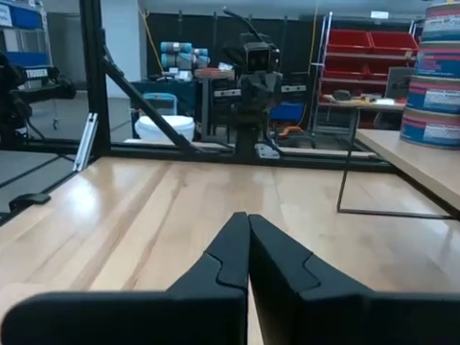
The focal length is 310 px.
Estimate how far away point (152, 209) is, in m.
0.52
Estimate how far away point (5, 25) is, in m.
3.88
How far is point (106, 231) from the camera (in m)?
0.45
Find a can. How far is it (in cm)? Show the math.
Pixel: (439, 95)
Endpoints: (445, 112), (447, 79)
Apparent size = sqrt((447 - 445)^2 + (112 - 79)^2) = 33 px
True size: about 4.0 cm
Depth = focal length * true size / apparent size = 310 * 4.0 / 33 = 37.6 cm
